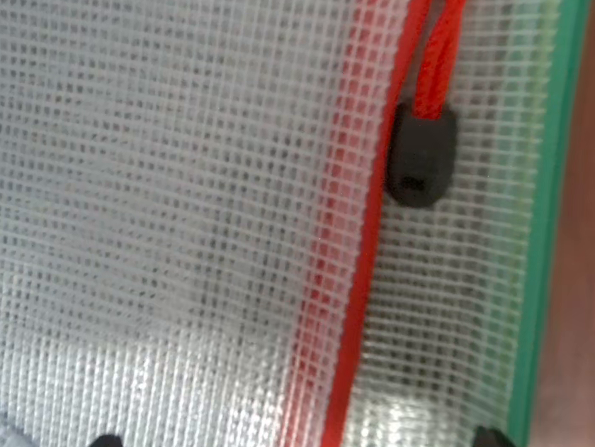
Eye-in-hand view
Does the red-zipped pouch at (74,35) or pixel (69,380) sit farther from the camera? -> pixel (69,380)
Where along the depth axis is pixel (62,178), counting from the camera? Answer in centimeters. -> 12.5
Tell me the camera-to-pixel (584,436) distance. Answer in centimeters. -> 11.2
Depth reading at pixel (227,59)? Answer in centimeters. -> 11.0
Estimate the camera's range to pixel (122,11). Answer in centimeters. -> 11.2
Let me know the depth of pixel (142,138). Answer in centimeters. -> 11.9
